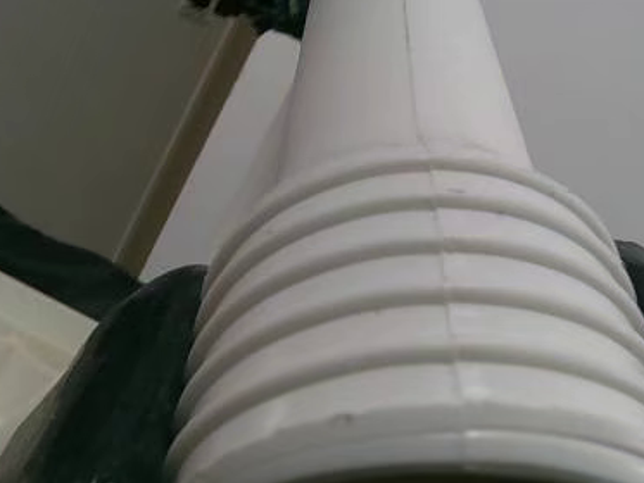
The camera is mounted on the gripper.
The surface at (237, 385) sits 57 mm from the camera.
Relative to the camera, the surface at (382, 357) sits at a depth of 53 mm.
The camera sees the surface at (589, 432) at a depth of 52 mm.
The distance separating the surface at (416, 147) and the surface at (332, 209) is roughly 10 mm.
